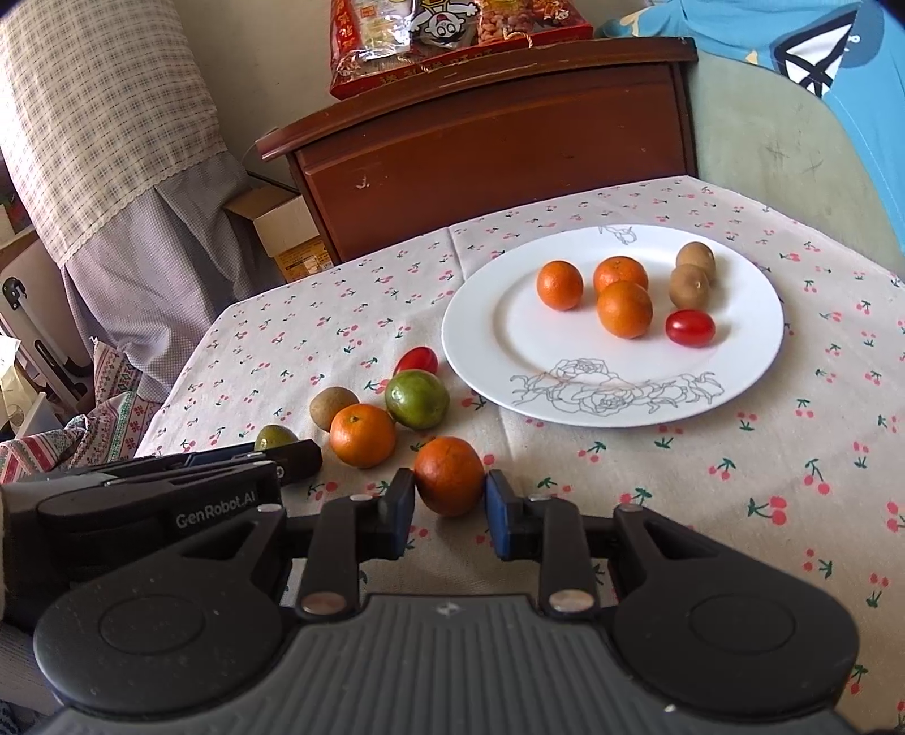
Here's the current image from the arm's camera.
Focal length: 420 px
Checking: how far is the kiwi at (x=689, y=286) from the white plate at (x=544, y=363)? Round it.
Answer:
9 cm
How far should the jaws open to grab the green fruit at (x=416, y=394)? Round it.
Answer:
3 cm
Out of the cherry tomato at (x=422, y=358) and the green fruit at (x=416, y=394), which one is the farther away?
Answer:
the cherry tomato
